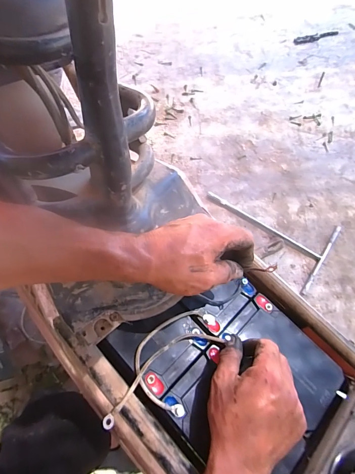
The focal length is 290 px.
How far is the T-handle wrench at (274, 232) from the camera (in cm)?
66.7
